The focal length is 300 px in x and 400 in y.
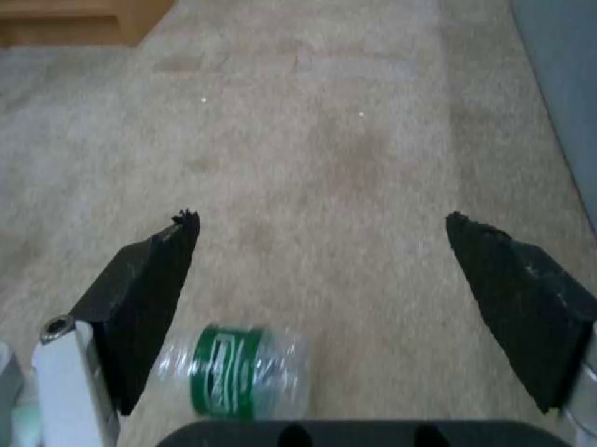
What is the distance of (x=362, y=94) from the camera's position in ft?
1.690

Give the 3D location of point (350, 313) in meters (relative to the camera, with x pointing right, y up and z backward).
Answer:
(0.053, -0.069, -0.315)

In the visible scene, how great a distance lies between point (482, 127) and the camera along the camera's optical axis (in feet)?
1.442

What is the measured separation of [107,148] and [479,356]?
0.578 metres

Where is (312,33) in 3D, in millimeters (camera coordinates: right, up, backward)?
(29, 308, -652)

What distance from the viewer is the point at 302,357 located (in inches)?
9.85

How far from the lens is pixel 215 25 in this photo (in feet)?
2.389

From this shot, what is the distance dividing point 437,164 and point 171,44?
0.618 metres

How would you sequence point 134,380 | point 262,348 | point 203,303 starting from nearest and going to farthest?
point 134,380 < point 262,348 < point 203,303

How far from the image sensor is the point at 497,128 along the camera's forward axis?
43.4 cm

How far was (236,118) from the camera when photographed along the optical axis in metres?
0.519

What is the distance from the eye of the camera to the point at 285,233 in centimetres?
37.9

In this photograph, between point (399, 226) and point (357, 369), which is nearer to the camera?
point (357, 369)

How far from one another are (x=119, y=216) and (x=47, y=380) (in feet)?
1.384

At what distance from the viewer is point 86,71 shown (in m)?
0.682

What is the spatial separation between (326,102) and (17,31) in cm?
83.4

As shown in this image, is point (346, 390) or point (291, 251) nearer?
point (346, 390)

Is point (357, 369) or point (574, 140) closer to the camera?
point (357, 369)

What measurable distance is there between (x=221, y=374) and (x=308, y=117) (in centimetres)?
34.8

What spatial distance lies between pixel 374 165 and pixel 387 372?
0.720 feet

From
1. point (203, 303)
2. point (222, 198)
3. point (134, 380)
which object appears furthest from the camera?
point (222, 198)

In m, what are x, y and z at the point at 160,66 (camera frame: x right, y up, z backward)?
(-0.300, 0.256, -0.653)

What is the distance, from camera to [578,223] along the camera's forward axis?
0.339 meters
